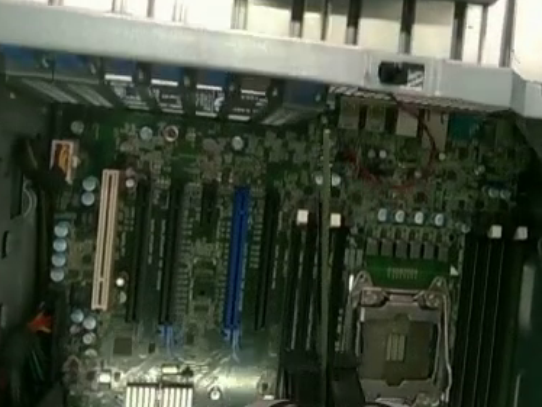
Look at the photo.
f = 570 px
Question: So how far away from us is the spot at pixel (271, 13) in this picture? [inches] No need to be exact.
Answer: Roughly 15 in

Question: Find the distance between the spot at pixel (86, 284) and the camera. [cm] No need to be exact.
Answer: Roughly 36 cm

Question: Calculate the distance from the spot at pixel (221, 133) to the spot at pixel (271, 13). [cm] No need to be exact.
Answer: Roughly 9 cm

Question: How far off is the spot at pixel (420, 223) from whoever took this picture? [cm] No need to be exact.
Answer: Roughly 39 cm

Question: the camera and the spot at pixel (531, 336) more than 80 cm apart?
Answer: No

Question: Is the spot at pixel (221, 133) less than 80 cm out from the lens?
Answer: Yes

